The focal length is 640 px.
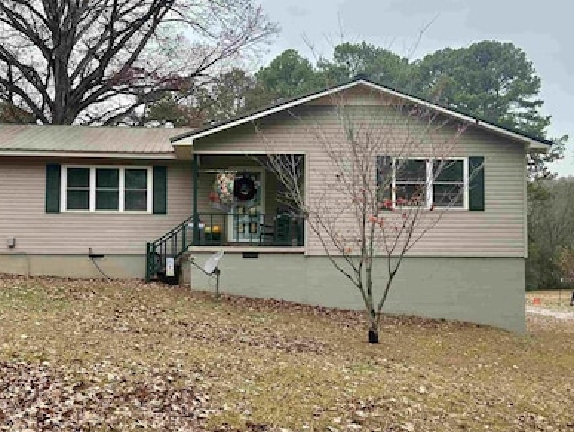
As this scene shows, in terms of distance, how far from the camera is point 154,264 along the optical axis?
1476 centimetres

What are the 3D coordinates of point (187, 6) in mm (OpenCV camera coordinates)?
(-3656, -7667, 23194)

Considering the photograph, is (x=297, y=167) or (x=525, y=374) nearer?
(x=525, y=374)

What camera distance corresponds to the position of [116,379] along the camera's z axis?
247 inches

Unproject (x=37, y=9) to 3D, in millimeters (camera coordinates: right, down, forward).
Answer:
(-8857, -7333, 22110)

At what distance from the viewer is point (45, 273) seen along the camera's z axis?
47.7 feet

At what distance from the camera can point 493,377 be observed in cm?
862

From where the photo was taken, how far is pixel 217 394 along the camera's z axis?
6183 millimetres

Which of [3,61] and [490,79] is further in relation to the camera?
[490,79]

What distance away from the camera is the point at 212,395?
20.1ft

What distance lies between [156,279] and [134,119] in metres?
11.0

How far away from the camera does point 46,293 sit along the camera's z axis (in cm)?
1161

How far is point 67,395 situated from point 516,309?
11147 millimetres

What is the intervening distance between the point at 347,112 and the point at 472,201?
3.36 metres

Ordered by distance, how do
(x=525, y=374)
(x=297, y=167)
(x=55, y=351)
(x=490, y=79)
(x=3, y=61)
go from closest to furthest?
1. (x=55, y=351)
2. (x=525, y=374)
3. (x=297, y=167)
4. (x=3, y=61)
5. (x=490, y=79)

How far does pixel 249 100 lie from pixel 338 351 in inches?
846

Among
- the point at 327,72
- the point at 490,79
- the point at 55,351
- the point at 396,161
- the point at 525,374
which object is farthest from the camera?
the point at 490,79

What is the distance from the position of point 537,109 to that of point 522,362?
35.8m

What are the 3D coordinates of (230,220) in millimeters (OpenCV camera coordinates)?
(-1375, 107, 15339)

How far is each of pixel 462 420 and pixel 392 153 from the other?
773 cm

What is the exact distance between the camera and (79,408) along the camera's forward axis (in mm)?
5341

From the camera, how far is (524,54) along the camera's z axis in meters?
42.6

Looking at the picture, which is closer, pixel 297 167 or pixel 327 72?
pixel 297 167
